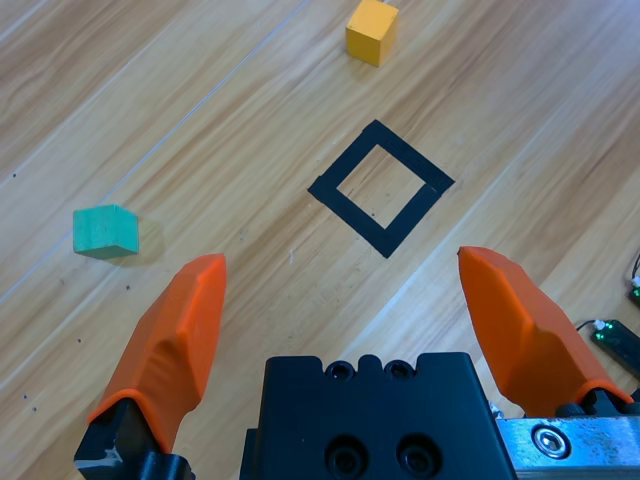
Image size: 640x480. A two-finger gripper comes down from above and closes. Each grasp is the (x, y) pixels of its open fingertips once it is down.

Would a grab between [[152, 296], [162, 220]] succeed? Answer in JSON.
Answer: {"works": false, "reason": "misses"}

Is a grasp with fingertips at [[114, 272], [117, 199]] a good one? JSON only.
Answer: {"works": true}

